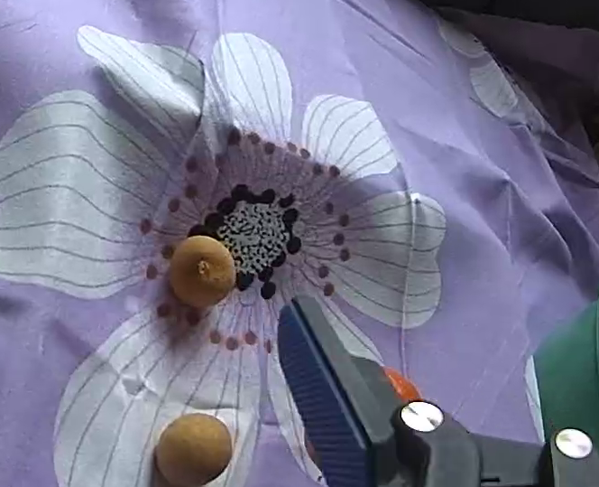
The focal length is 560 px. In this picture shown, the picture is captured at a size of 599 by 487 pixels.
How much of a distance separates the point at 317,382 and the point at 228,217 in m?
0.143

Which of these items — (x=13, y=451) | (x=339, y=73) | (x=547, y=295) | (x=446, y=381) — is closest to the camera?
(x=13, y=451)

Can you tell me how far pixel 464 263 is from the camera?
0.319 meters

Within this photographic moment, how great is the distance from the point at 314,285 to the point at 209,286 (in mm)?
66

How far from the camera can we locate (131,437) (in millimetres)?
177

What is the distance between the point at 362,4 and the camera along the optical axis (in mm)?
448

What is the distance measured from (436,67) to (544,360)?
27.5 centimetres

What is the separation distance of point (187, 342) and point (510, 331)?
201mm

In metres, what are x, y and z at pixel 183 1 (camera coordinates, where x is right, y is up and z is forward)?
(-0.057, 0.127, 0.266)

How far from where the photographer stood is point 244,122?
0.798ft

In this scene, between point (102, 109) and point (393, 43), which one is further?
point (393, 43)

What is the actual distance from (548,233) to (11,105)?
42.6 centimetres

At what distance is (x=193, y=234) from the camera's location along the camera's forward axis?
229mm

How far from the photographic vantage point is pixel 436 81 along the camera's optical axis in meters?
0.464

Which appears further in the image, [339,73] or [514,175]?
[514,175]

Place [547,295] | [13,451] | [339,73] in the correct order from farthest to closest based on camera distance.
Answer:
[547,295] → [339,73] → [13,451]

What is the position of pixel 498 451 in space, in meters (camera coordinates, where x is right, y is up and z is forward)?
(0.036, -0.035, 0.087)

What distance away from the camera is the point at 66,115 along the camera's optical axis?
183 mm

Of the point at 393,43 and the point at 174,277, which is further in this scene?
the point at 393,43

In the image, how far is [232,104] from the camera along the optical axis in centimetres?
24.4

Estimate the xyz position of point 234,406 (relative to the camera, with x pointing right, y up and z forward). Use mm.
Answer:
(-23, -65, 215)

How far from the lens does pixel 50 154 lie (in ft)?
0.569

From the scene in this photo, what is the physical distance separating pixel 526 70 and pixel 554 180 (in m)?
0.228
